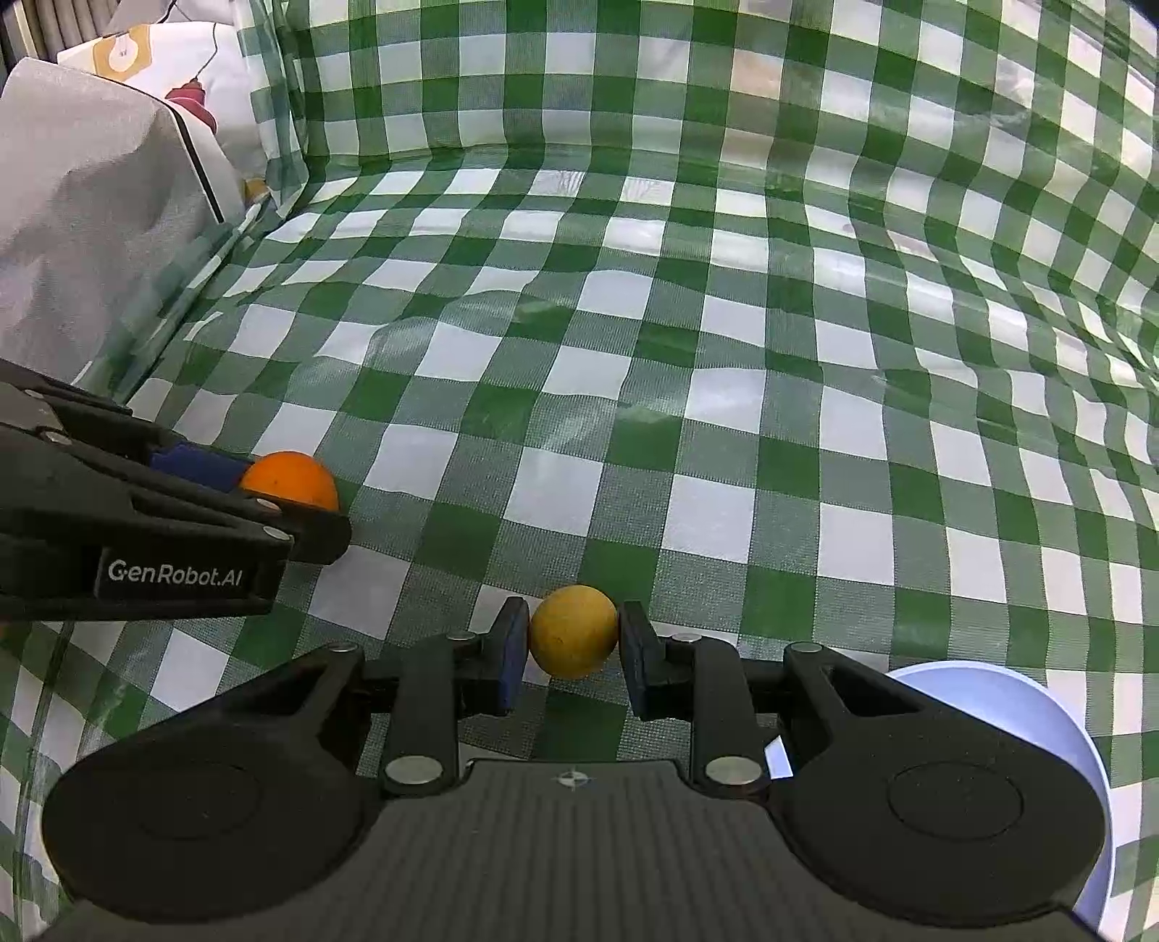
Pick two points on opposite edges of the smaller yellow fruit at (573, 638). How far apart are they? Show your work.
Actual size ≈ 2.5 cm
Edges: (573, 585), (573, 680)
Size in pixels = 680 - 585 = 95 px
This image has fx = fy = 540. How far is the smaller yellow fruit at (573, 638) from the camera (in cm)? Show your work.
Depth = focal length × actual size / size in pixels = 540 × 2.5 / 95 = 14.2 cm
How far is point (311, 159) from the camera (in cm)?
34.5
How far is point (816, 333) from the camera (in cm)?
24.9
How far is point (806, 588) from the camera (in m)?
0.18
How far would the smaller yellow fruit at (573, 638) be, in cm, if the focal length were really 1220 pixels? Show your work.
Depth = focal length × actual size / size in pixels = 1220 × 2.5 / 95 = 32.1 cm
